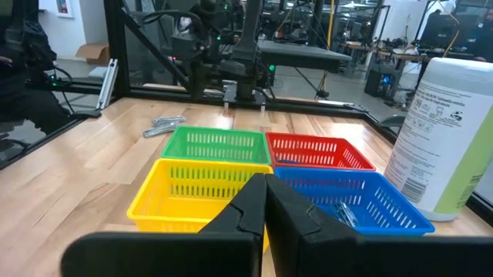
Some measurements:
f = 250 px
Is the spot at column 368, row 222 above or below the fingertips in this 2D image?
Below.
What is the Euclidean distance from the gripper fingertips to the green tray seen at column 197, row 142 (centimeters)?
34.4 cm.
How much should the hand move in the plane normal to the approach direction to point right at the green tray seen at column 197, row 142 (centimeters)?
Left by 9.4 cm; down by 10.3 cm.
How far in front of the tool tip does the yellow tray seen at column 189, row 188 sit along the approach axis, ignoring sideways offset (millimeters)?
200 mm.
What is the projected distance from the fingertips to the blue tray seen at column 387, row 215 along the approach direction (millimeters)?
160 mm.
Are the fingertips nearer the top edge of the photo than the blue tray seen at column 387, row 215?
Yes.
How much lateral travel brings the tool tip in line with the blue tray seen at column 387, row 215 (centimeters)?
Right by 16.7 cm.
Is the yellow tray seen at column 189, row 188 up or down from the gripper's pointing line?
Down.
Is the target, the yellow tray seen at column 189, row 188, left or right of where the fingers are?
Left.
